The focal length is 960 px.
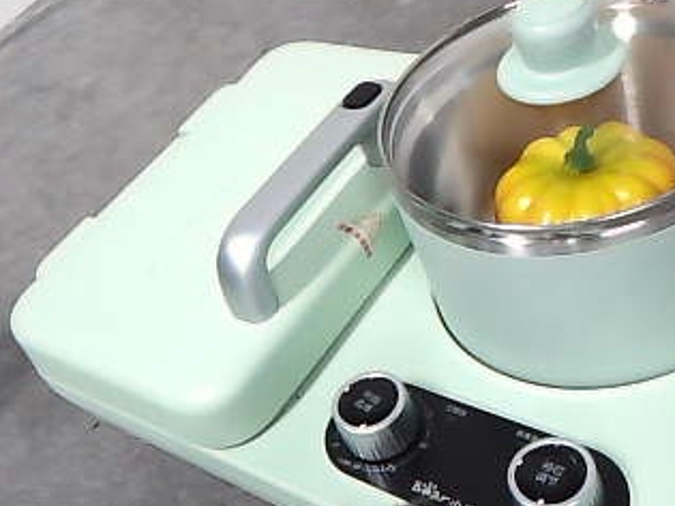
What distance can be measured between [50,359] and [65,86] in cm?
43.8

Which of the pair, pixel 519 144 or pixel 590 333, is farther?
pixel 519 144

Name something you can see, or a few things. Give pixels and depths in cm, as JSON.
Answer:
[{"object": "mint-green cylindrical steamer pot", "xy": [594, 294], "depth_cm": 34.9}, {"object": "mint knob", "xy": [553, 31], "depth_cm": 34.9}, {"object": "small glossy yellow-orange ribbed pumpkin", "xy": [586, 174], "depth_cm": 40.7}]

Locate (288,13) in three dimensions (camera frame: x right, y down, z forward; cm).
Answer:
(-4.1, -19.9, 82.1)

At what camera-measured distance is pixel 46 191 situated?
2.441 ft

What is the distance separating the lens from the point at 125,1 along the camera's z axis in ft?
3.09

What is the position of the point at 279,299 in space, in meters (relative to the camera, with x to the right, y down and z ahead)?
(-0.026, 0.021, 0.434)

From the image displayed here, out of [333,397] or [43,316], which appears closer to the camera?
[333,397]

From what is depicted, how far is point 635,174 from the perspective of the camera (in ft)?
1.30

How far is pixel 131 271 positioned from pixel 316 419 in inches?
5.08

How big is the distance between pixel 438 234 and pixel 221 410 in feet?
0.42

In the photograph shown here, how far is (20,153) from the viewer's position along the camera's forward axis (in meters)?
0.80

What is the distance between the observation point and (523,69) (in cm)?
36.4

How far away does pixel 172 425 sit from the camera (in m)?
0.43

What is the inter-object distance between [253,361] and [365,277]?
0.07 meters

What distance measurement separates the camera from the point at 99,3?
95.7 centimetres

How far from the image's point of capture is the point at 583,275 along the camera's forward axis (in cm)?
34.4
